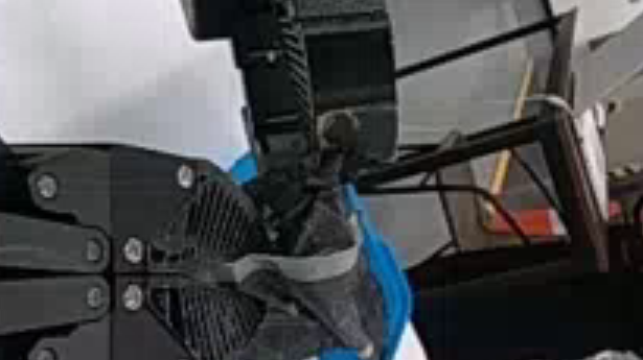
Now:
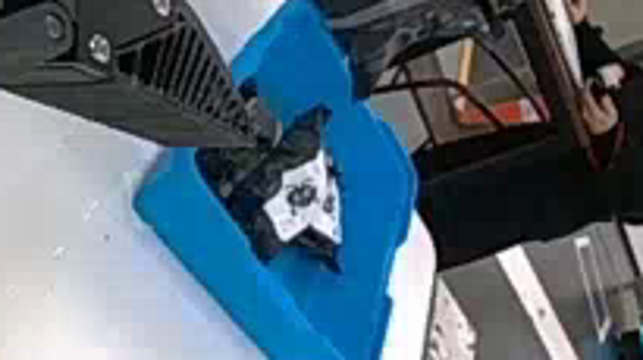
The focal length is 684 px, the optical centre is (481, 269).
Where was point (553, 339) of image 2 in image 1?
out of view
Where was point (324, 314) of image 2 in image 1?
out of view
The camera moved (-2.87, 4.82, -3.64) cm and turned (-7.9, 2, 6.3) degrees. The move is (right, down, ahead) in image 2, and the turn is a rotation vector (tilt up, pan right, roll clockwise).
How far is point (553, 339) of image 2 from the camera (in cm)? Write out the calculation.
Same point in image 1: out of view, so can't triangulate
Estimated depth ≈ 494.4 cm
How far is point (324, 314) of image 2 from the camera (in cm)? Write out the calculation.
Same point in image 1: out of view, so can't triangulate
Estimated depth ≈ 61.4 cm
